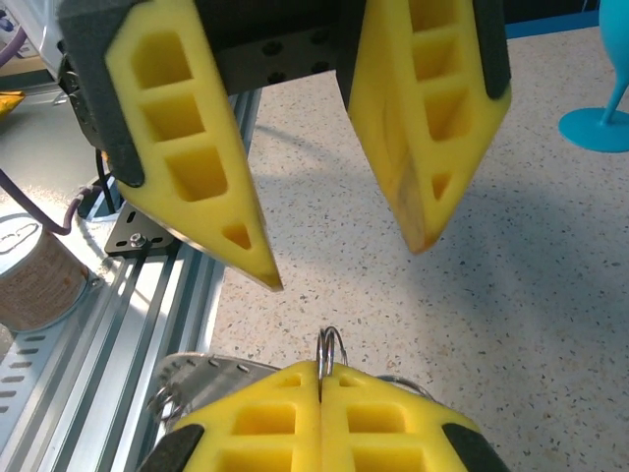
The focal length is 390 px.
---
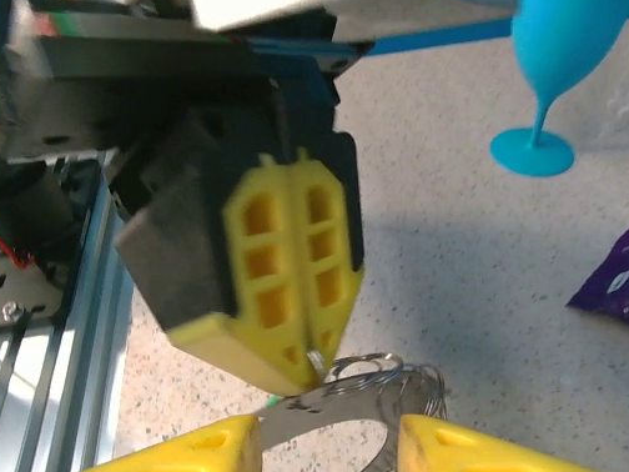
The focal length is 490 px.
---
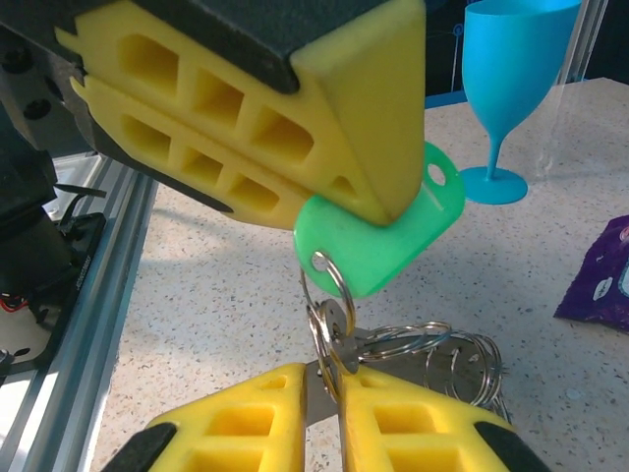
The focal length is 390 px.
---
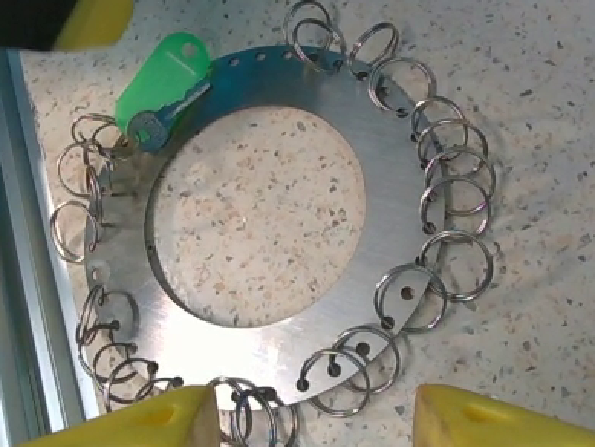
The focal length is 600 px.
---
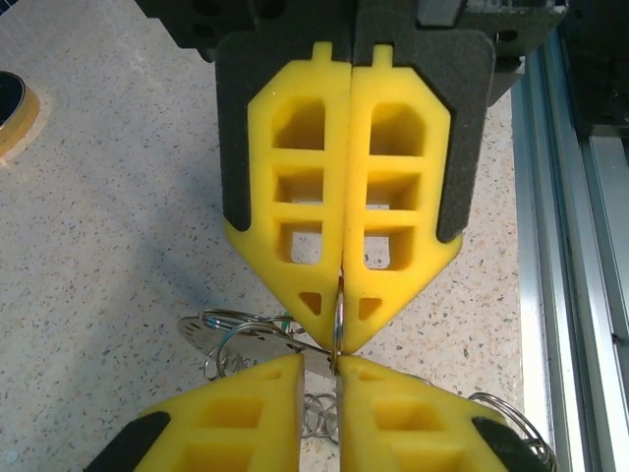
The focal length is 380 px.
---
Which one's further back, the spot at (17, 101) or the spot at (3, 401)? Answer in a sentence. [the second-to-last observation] It would be the spot at (17, 101).
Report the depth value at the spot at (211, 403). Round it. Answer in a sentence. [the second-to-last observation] I'd estimate 9 centimetres.
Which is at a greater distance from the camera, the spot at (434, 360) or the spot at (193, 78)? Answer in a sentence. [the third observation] It would be the spot at (434, 360).
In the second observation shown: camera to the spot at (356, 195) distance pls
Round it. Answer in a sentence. The spot at (356, 195) sits about 14 centimetres away.
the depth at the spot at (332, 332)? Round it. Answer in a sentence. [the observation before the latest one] That's 20 centimetres.
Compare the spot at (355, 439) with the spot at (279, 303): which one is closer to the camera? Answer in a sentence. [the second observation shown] That would be the spot at (279, 303).
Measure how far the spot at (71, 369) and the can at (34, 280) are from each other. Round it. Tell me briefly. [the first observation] ~7 centimetres
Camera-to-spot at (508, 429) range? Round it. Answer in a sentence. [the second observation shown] I'd say 28 centimetres.
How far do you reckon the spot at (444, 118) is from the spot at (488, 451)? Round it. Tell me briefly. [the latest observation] Roughly 6 centimetres.
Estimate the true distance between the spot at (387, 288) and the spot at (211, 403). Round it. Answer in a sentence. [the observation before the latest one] My estimate is 12 centimetres.
